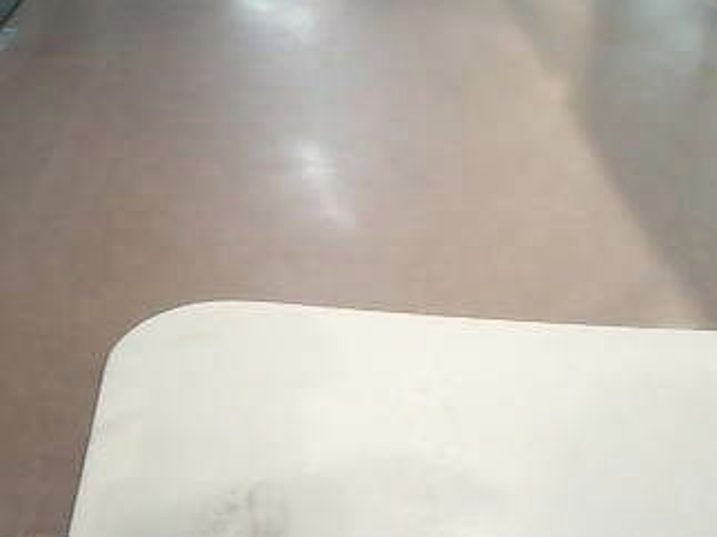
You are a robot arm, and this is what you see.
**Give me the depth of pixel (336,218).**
2106 mm or so.

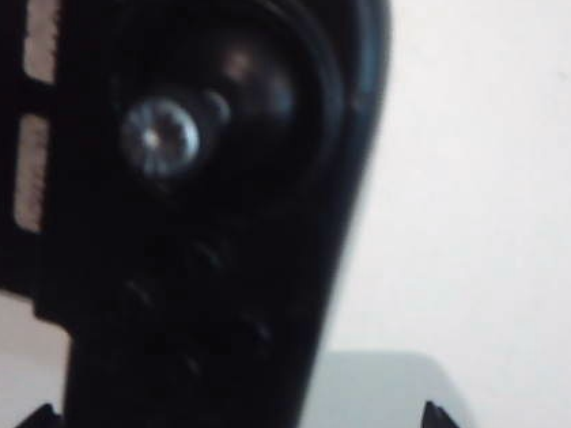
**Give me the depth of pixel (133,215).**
88 mm or so.

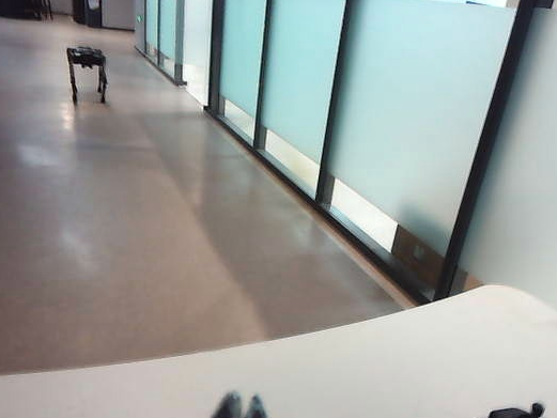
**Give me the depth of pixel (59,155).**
3361 mm or so.

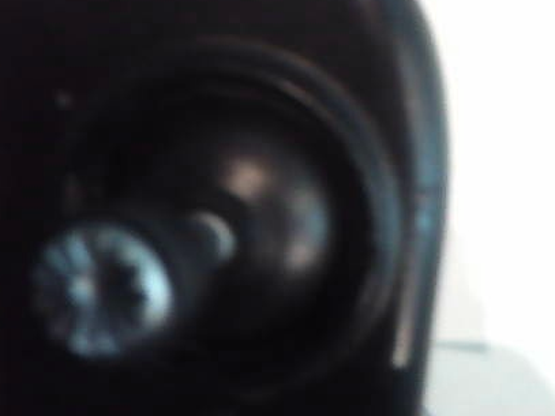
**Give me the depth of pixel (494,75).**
85 mm or so.

